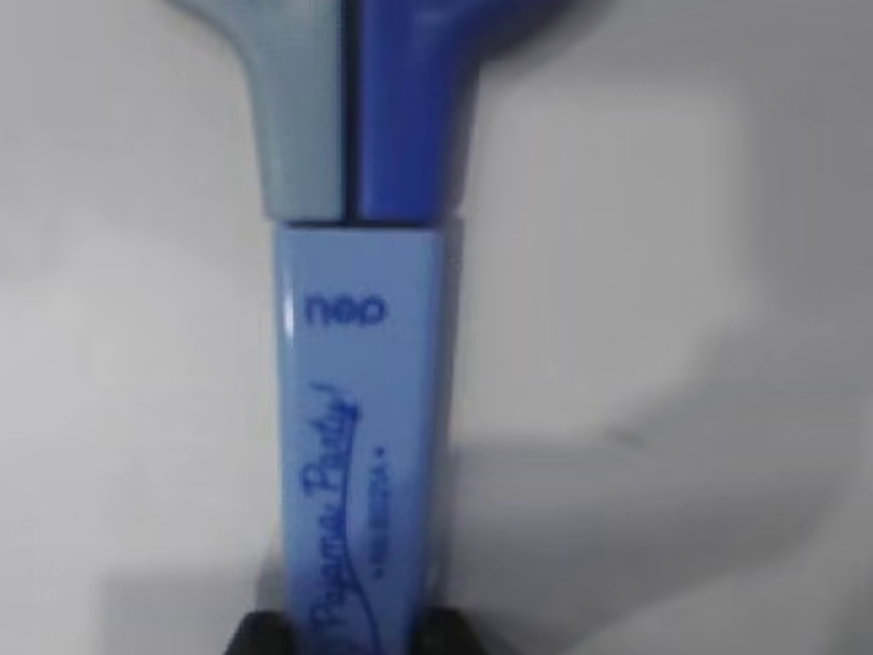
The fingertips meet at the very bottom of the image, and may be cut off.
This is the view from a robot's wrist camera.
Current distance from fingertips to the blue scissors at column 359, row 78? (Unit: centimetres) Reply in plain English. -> The blue scissors at column 359, row 78 lies roughly 6.6cm from the fingertips.
